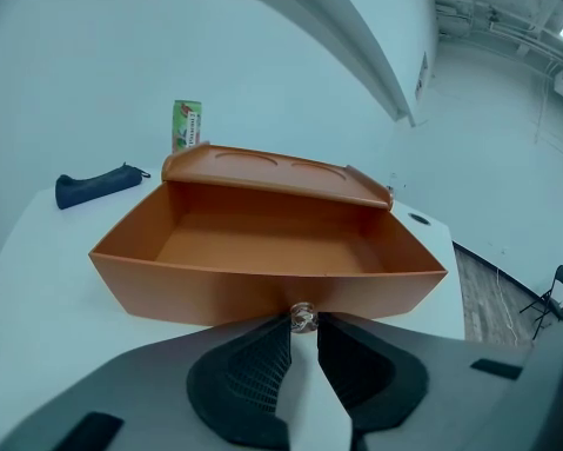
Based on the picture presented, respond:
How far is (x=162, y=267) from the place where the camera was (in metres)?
0.098

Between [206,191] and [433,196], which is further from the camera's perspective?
[433,196]

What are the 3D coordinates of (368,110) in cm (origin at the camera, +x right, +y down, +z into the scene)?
(65.7, -91.1, 113.9)

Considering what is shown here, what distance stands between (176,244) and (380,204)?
21.9cm

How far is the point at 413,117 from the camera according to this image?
1626mm

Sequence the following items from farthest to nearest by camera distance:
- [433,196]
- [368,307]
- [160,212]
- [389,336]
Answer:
[433,196], [160,212], [368,307], [389,336]

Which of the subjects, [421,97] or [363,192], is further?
[421,97]

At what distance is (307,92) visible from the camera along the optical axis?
0.705m

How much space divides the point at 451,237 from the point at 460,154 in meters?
1.234

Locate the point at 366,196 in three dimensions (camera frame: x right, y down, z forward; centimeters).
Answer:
(9.6, -3.4, 18.6)

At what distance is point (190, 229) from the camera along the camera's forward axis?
0.177 metres

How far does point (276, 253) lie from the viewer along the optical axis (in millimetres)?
161

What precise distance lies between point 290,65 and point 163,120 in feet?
1.733

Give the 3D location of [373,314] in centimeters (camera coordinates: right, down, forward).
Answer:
(7.3, 7.4, 12.3)

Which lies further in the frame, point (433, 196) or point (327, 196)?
point (433, 196)

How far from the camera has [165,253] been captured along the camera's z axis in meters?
0.153

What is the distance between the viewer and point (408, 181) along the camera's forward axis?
2253mm

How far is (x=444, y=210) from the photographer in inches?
77.76

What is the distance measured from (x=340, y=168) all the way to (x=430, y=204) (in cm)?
279.7

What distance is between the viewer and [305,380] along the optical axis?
8.9 centimetres

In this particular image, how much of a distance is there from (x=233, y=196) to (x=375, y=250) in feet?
0.576

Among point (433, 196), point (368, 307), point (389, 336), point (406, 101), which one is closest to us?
point (389, 336)

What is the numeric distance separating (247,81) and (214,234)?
2.006 feet
